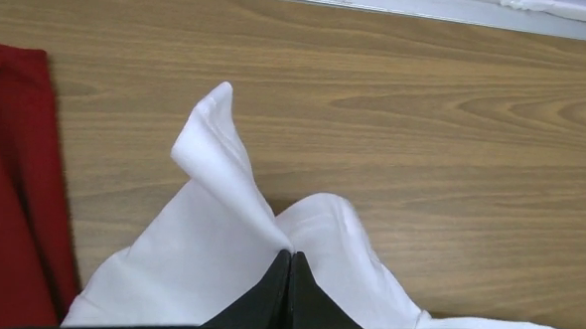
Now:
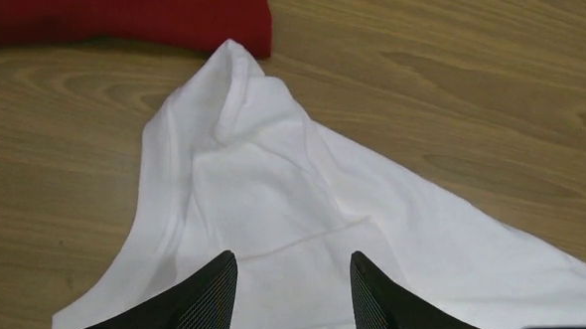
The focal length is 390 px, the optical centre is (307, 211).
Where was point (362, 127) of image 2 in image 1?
out of view
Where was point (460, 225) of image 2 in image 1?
out of view
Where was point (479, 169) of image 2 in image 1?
out of view
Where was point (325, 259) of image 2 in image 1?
out of view
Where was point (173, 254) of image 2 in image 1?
out of view
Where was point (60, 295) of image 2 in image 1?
out of view
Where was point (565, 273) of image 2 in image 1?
out of view
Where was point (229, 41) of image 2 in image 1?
out of view
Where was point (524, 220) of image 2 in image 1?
out of view
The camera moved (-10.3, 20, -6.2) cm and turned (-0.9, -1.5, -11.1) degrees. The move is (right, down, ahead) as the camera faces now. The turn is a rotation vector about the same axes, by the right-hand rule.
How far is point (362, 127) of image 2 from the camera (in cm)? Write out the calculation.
Same point in image 1: out of view, so can't triangulate
Depth by eye ≈ 30.0 cm
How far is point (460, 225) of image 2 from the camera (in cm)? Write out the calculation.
Same point in image 1: out of view, so can't triangulate
Depth by eye ≈ 31.2 cm
